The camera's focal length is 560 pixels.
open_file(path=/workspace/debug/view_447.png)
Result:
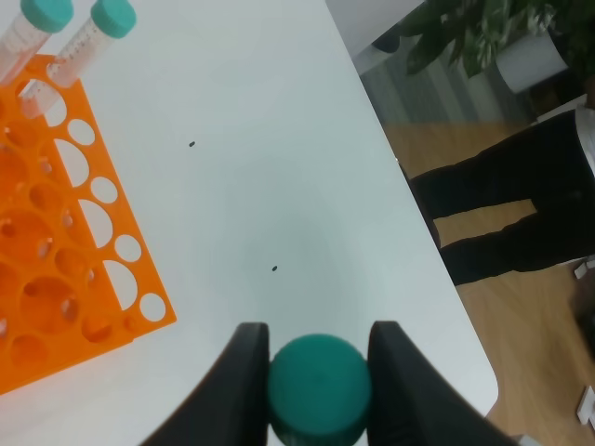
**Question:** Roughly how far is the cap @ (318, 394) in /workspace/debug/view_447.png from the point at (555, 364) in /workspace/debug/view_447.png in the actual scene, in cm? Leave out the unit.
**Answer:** 330.4

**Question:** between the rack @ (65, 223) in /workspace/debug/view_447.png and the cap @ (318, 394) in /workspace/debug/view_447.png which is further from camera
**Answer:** rack

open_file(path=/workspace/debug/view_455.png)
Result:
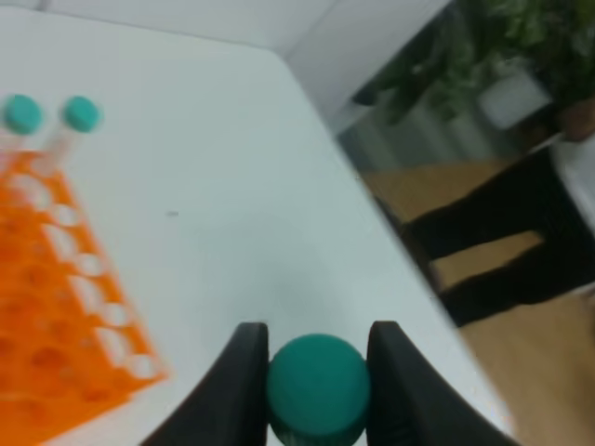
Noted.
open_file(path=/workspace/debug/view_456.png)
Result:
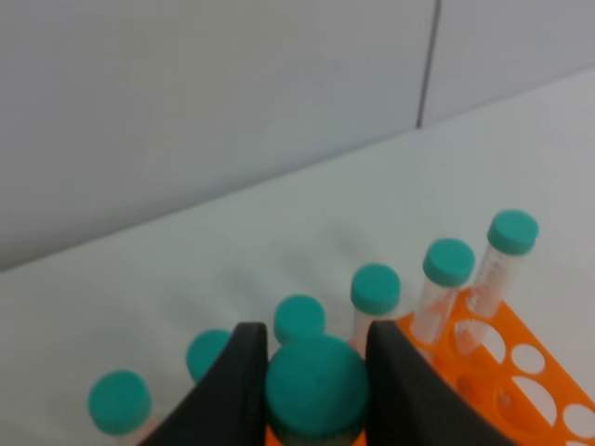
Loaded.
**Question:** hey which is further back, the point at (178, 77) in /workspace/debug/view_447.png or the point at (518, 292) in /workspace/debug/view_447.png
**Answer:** point at (518, 292) in /workspace/debug/view_447.png

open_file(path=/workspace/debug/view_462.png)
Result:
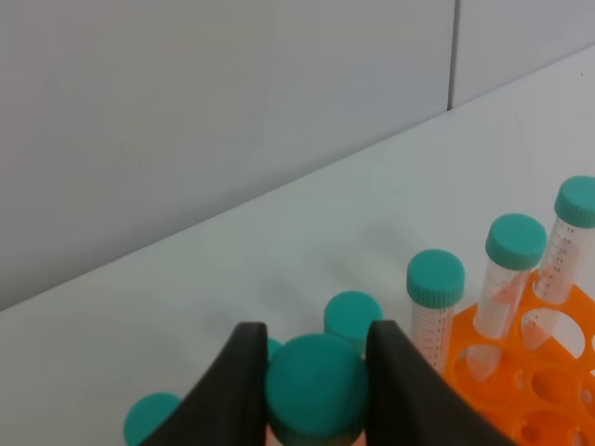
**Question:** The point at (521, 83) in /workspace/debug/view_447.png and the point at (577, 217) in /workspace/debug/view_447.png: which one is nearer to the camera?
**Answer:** point at (577, 217) in /workspace/debug/view_447.png

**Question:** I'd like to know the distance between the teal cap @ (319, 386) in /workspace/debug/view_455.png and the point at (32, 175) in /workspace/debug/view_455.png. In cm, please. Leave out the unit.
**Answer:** 31.1

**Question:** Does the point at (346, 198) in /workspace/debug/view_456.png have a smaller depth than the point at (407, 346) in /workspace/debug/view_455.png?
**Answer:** No.

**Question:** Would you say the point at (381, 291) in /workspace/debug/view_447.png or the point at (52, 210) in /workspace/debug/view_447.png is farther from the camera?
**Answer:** point at (381, 291) in /workspace/debug/view_447.png

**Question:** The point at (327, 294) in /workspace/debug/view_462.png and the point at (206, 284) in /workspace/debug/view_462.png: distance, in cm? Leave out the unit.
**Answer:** 7.9

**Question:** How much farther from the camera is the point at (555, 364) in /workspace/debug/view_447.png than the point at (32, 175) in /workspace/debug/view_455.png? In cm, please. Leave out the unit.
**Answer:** 268.2

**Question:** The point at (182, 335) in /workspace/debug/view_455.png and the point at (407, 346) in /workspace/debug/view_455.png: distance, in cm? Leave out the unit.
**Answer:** 36.6

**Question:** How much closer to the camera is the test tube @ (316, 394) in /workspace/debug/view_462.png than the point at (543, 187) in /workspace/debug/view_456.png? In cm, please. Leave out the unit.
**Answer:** 34.0

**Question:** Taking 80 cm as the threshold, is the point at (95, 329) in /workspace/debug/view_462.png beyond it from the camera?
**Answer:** No.

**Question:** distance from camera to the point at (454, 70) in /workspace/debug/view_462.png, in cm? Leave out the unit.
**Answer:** 44.3

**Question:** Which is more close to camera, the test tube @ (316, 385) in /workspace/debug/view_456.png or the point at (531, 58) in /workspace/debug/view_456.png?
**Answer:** test tube @ (316, 385) in /workspace/debug/view_456.png

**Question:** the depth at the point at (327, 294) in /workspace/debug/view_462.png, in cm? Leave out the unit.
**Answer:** 35.0

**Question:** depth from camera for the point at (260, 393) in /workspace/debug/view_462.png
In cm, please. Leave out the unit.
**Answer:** 10.4

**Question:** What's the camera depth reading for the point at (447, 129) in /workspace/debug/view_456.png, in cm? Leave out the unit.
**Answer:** 49.7

